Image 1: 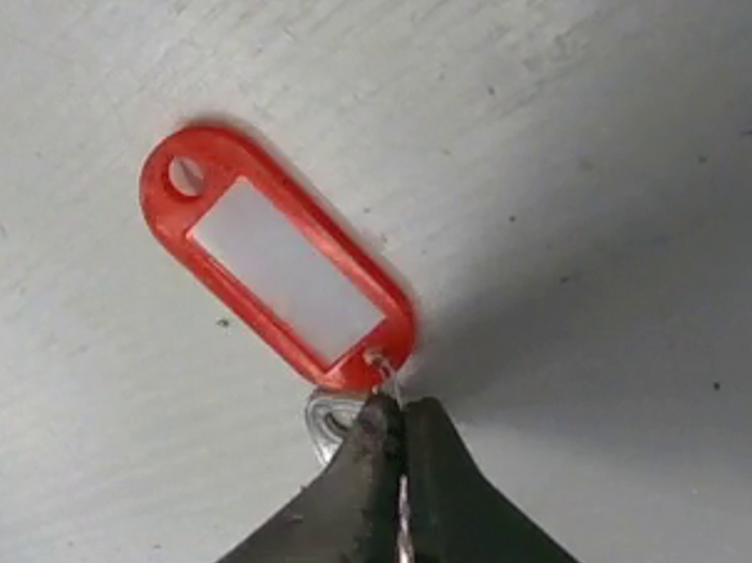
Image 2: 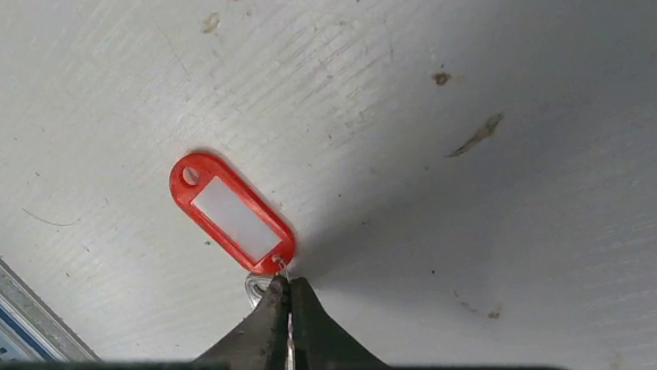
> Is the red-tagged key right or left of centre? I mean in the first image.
Left
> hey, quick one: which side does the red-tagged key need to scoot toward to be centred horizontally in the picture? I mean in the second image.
Right
